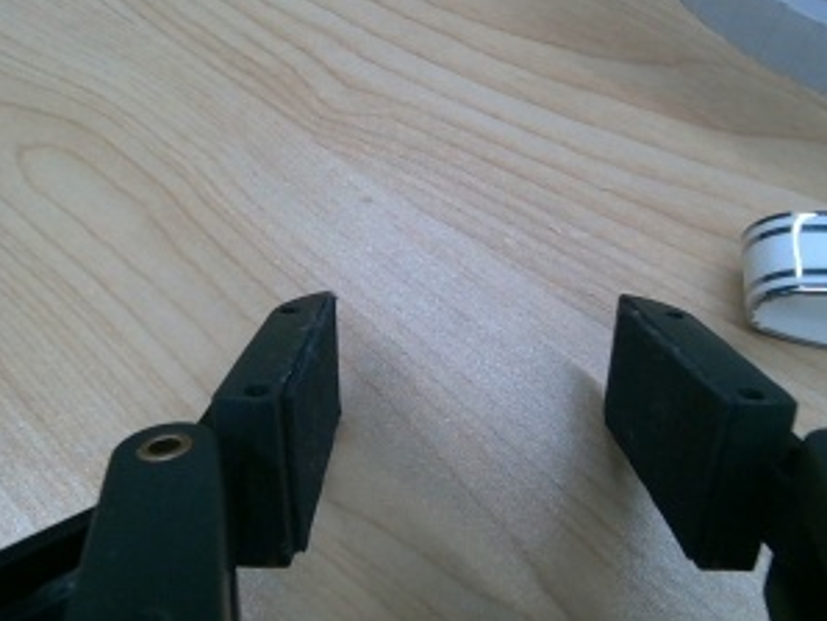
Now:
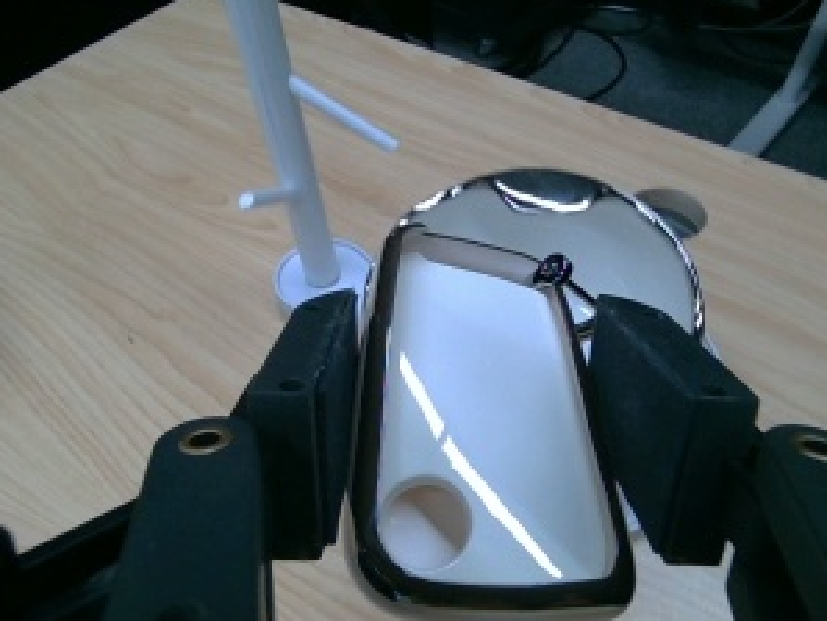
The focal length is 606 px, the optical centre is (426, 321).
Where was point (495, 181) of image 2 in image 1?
out of view
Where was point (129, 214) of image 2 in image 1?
out of view
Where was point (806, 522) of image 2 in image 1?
on the gripper
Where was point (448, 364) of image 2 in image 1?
out of view
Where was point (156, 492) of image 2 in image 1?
on the gripper
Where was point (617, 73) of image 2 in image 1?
out of view
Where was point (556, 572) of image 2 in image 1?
out of view
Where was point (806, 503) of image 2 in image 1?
on the gripper
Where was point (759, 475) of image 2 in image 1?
on the gripper
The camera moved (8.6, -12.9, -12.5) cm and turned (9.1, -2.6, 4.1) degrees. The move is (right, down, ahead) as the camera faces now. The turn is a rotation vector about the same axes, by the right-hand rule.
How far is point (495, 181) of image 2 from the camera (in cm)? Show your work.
Match in image 1: out of view, so can't triangulate
Depth ≈ 24.1 cm
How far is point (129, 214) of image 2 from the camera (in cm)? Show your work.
Match in image 1: out of view, so can't triangulate
Depth ≈ 42.4 cm
